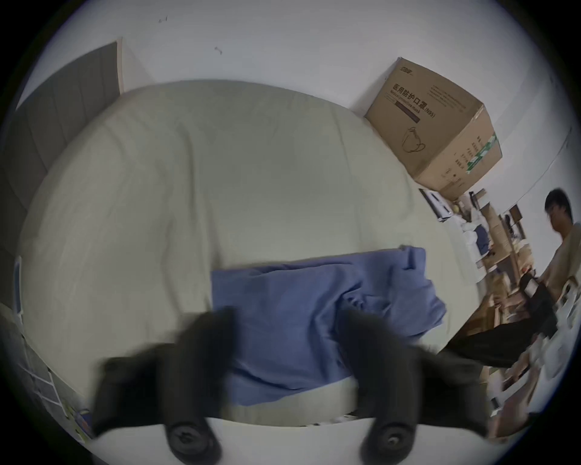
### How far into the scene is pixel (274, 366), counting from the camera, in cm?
roughly 17 cm

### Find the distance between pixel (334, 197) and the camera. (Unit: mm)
roughly 358 mm

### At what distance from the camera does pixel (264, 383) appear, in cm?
roughly 15 cm

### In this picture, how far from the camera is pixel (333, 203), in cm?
roughly 35 cm

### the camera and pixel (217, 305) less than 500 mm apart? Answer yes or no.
yes

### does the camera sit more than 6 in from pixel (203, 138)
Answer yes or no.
yes

